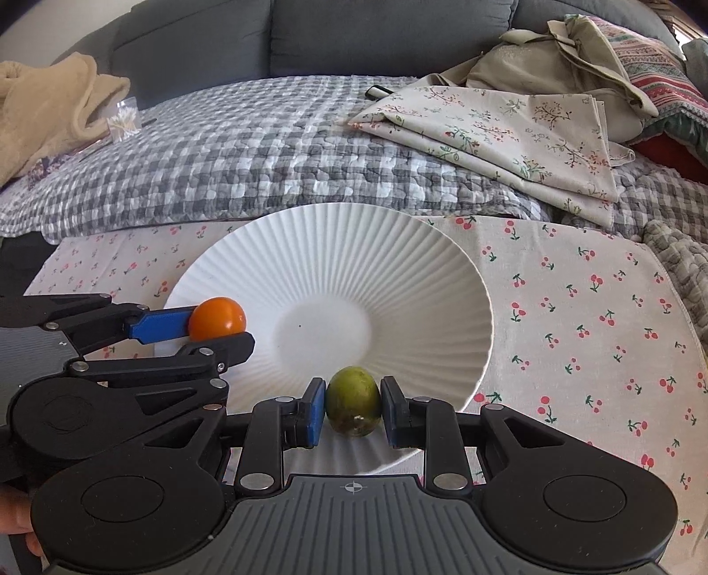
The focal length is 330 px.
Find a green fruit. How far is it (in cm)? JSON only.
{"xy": [353, 403], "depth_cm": 12.3}
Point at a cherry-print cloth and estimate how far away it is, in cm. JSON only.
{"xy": [575, 310], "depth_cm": 22.3}
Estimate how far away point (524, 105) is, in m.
0.359
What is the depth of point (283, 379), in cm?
20.6
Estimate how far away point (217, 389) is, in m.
0.119
